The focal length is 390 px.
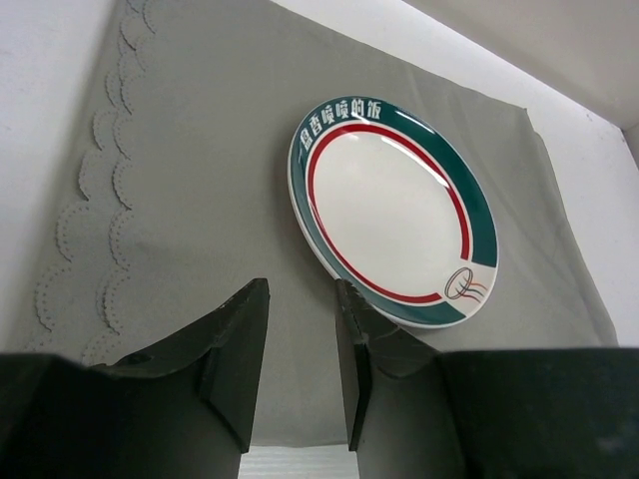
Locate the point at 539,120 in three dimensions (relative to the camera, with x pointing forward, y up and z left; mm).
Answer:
(554, 179, -312)

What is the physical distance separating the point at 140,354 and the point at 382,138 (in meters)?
0.302

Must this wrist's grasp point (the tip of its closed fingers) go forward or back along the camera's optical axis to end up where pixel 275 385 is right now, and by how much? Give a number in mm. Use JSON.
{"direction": "forward", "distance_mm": 76}

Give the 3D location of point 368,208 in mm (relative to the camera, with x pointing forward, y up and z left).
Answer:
(308, 29, -37)

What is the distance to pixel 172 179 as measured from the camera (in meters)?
0.236

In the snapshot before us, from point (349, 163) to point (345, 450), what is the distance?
0.677 ft

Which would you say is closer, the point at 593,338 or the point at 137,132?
the point at 137,132

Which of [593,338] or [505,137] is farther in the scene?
[505,137]

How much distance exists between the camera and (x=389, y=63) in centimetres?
39.6

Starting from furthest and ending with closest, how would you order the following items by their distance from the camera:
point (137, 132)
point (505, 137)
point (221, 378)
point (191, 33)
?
point (505, 137), point (191, 33), point (137, 132), point (221, 378)

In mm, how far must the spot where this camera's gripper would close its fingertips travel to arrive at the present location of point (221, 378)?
71

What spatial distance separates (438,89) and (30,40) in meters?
0.355

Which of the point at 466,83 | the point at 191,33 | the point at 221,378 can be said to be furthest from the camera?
the point at 466,83

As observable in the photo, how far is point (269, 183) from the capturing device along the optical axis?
27.4 centimetres

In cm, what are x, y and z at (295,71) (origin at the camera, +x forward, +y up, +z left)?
(32.7, 14.6, 2.3)

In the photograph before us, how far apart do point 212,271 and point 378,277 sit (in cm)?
11.9

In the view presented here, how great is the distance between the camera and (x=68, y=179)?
0.665ft

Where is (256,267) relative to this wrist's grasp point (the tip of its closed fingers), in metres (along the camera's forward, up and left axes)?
(0.095, 0.002, 0.035)

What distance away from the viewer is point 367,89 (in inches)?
14.37

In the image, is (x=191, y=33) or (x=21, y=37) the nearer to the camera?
(x=21, y=37)

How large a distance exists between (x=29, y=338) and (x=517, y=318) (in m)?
0.351

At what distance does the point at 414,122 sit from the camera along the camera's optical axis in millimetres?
357

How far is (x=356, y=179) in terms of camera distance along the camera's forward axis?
312mm

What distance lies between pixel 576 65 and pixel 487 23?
17.9 centimetres

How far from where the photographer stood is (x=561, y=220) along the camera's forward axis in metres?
0.432

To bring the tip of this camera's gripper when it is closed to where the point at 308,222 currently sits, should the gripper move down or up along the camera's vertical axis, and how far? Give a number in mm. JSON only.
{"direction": "up", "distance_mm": 31}

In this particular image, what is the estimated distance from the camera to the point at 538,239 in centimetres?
40.3
